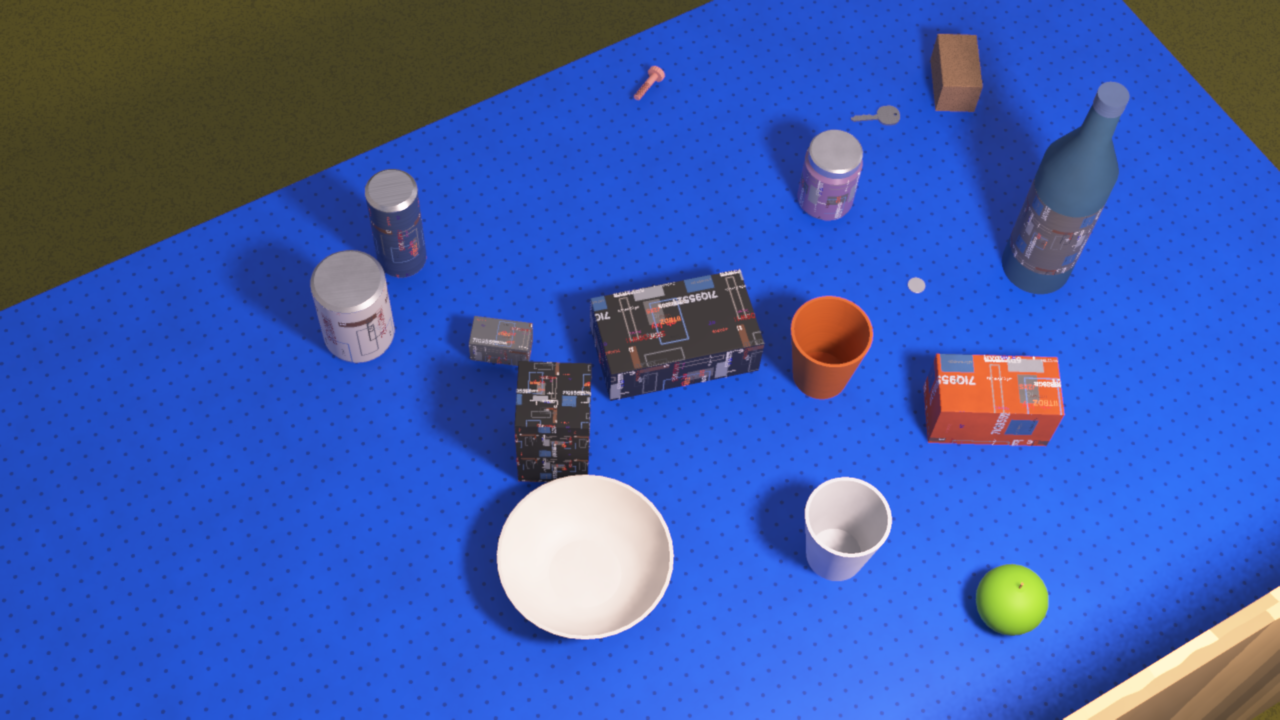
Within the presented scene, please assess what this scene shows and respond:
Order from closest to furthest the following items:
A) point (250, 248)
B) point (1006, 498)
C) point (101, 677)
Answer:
point (101, 677), point (1006, 498), point (250, 248)

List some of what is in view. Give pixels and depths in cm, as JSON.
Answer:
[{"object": "cup", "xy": [844, 527], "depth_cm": 167.2}, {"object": "bowl", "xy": [585, 557], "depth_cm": 165.3}]

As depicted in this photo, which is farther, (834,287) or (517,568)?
(834,287)

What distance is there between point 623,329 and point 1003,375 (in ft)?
1.269

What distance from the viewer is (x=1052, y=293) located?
182.6cm

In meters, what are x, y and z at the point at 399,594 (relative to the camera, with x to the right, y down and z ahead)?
(-0.234, 0.228, 1.632)

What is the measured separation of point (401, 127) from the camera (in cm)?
271.8

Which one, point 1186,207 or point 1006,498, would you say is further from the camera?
point 1186,207

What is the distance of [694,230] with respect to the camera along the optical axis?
184.9 cm

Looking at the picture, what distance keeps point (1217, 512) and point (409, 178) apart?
0.889 metres

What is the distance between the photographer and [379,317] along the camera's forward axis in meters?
1.698

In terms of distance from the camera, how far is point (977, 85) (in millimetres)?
1902

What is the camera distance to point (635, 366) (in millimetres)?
1695

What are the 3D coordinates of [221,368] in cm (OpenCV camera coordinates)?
(-43.5, 0.9, 174.5)

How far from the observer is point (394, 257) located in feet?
5.793

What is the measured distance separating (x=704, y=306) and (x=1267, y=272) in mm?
637

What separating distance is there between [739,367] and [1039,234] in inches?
13.37

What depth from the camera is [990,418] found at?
168.1 cm
